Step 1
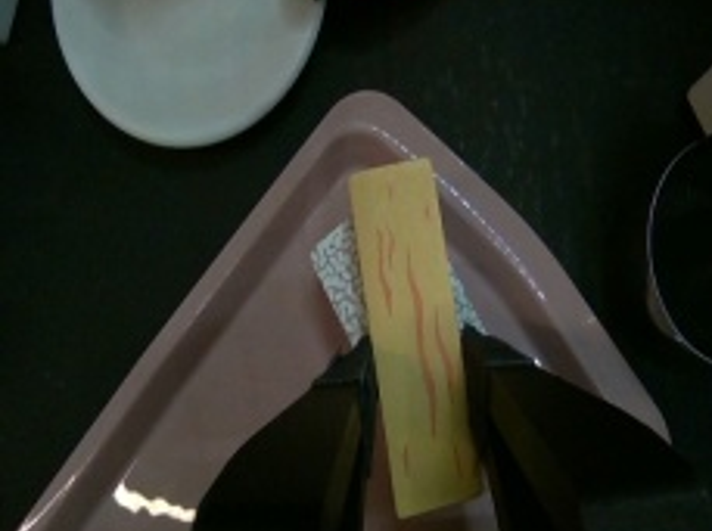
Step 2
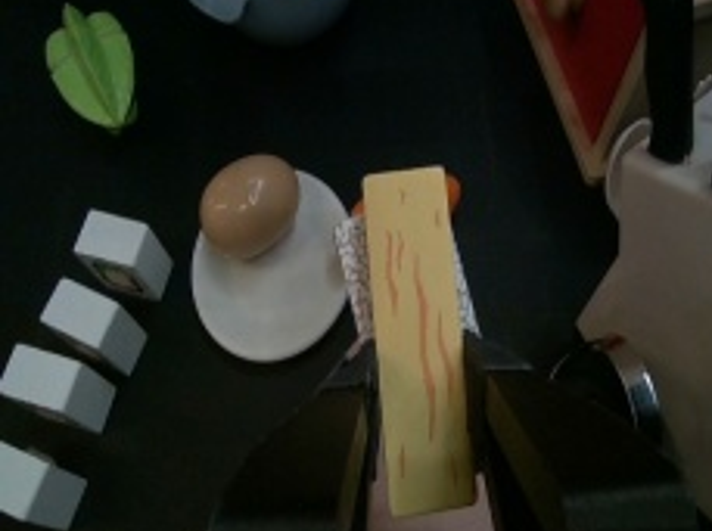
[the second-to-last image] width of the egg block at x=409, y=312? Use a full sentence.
The physical width of the egg block at x=409, y=312 comes out to 1.0 in.
